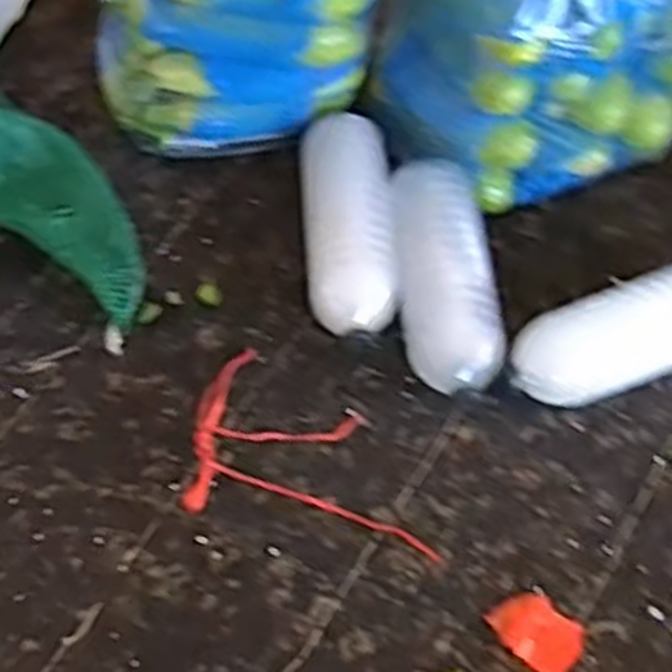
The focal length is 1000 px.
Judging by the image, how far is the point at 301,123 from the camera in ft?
3.50

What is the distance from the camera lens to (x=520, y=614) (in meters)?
0.86

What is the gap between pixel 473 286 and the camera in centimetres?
95.5

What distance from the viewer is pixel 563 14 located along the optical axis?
2.933 feet

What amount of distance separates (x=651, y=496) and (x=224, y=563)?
1.260ft

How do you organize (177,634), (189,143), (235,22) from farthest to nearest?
(189,143) > (235,22) > (177,634)

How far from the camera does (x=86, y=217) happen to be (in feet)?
3.21

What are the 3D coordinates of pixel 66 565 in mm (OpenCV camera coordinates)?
(-237, 202, 851)

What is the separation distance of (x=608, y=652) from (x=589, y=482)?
0.16 meters

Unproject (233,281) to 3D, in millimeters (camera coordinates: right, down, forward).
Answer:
(-106, -55, 1028)

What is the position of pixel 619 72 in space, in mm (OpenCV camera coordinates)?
(252, -237, 972)

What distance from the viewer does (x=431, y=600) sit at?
859 millimetres

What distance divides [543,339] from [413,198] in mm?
187

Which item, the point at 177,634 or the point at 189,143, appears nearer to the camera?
the point at 177,634

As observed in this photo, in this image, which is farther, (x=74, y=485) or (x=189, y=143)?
(x=189, y=143)

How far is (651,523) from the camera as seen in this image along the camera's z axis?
916 mm

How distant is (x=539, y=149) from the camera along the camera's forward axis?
103.7cm

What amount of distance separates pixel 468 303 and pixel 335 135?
0.25 meters

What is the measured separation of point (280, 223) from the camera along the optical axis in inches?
42.32

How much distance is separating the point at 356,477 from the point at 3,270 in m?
0.43

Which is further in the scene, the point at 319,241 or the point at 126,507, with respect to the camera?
the point at 319,241

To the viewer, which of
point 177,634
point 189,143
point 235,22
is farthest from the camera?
point 189,143

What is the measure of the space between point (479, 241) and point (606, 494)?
0.855 ft
